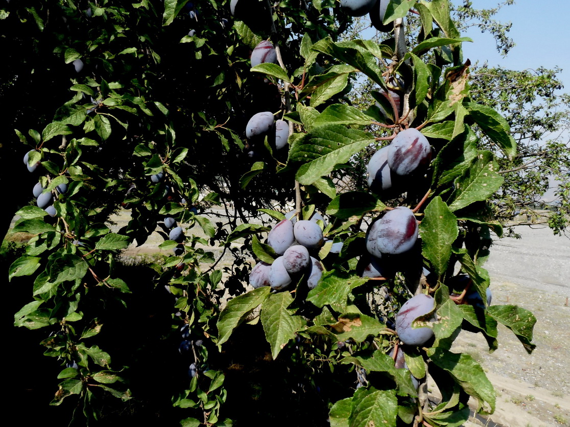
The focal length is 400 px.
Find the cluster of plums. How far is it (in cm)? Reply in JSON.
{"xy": [291, 255], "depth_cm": 43.4}
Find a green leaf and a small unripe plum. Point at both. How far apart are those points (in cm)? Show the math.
Green leaf: at (325, 150), depth ≈ 33.1 cm
Small unripe plum: at (411, 315), depth ≈ 31.9 cm
Difference in the image plane ≈ 14.9 cm
Depth difference = 33.1 − 31.9 = 1.2 cm
Total distance = √(difference in the image plane² + depth difference²) = √(14.9² + 1.2²) = 14.9 cm
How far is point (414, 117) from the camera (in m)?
0.342
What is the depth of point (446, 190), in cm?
32.6
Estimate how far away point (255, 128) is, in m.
0.572
